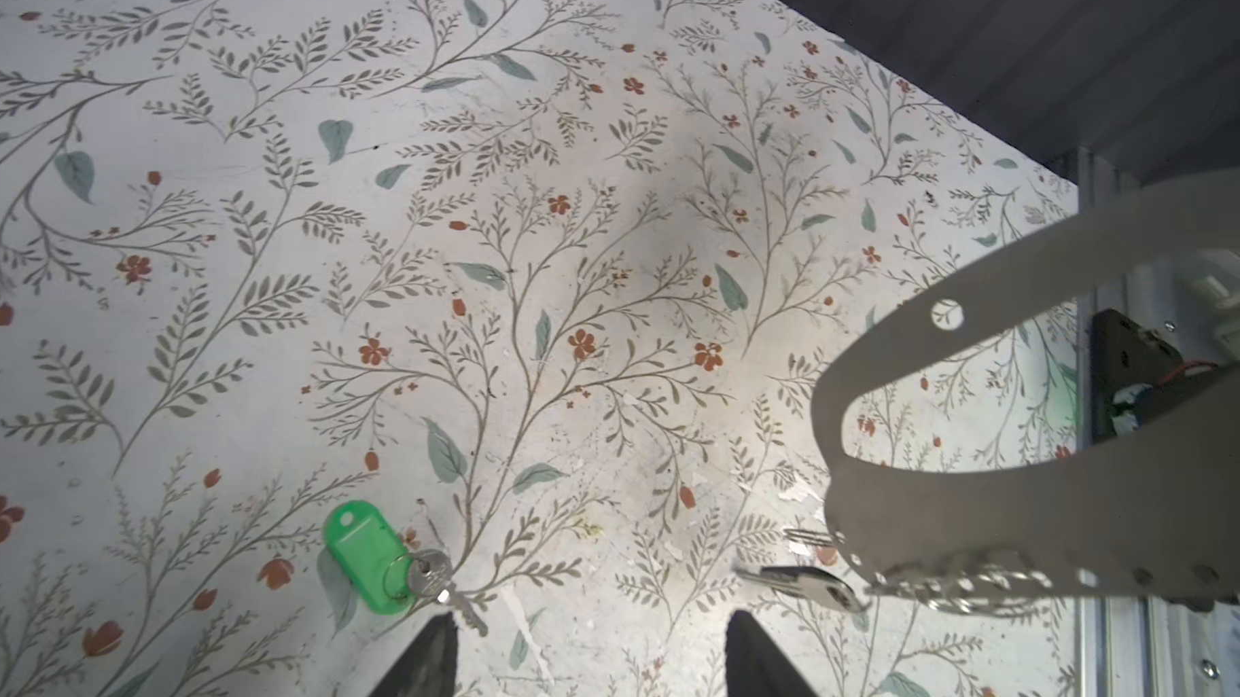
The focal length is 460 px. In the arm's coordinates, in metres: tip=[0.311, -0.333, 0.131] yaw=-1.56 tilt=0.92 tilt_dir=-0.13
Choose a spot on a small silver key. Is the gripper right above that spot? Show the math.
Small silver key: pixel (431, 584)
Going straight down, the gripper lands at: (533, 626)
Offset right in the image: about -0.044 m
Offset up in the image: about 0.015 m
Image right, in the arm's axes = (cos(yaw), sin(yaw)) = (cos(-1.56), sin(-1.56)) = (0.011, -1.000)
Image up, in the arm's axes = (-sin(yaw), cos(yaw)) = (1.000, 0.011)
Move = offset right * image right + offset up * image up = -0.044 * (0.011, -1.000) + 0.015 * (1.000, 0.011) = (0.015, 0.044) m
Target = tip + move = (0.311, -0.333) + (0.015, 0.044) = (0.326, -0.289) m
Length of the move = sqrt(0.015^2 + 0.044^2) = 0.046 m
Lined up (within 0.02 m)? 0.046 >= 0.02, so no
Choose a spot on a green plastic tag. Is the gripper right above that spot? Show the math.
Green plastic tag: pixel (363, 541)
Going straight down, the gripper lands at: (533, 626)
Offset right in the image: about -0.074 m
Offset up in the image: about 0.031 m
Image right, in the arm's axes = (cos(yaw), sin(yaw)) = (cos(-1.56), sin(-1.56)) = (0.011, -1.000)
Image up, in the arm's axes = (-sin(yaw), cos(yaw)) = (1.000, 0.011)
Move = offset right * image right + offset up * image up = -0.074 * (0.011, -1.000) + 0.031 * (1.000, 0.011) = (0.030, 0.074) m
Target = tip + move = (0.311, -0.333) + (0.030, 0.074) = (0.341, -0.259) m
Length of the move = sqrt(0.030^2 + 0.074^2) = 0.080 m
Lined up (within 0.02 m)? 0.080 >= 0.02, so no
